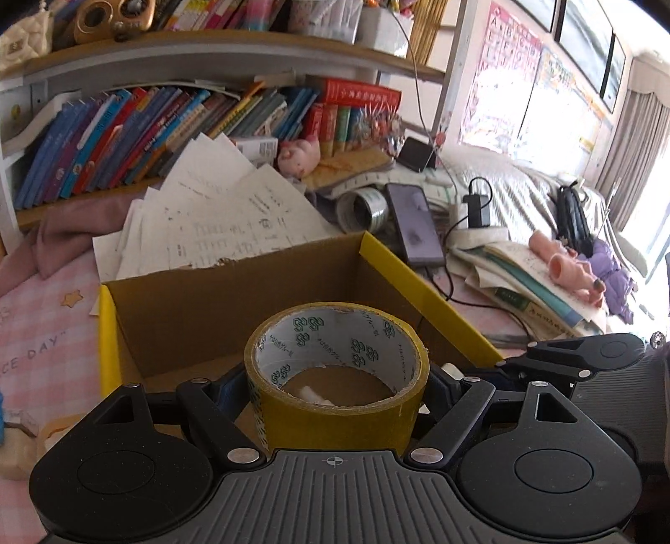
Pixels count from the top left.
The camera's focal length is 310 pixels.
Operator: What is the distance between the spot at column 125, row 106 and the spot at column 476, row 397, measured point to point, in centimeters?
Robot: 63.8 cm
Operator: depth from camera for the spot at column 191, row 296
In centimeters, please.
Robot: 23.0 cm
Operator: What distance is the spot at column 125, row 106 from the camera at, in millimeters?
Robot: 397 mm
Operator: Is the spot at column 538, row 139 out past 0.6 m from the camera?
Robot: Yep
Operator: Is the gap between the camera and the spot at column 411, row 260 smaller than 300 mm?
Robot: Nope
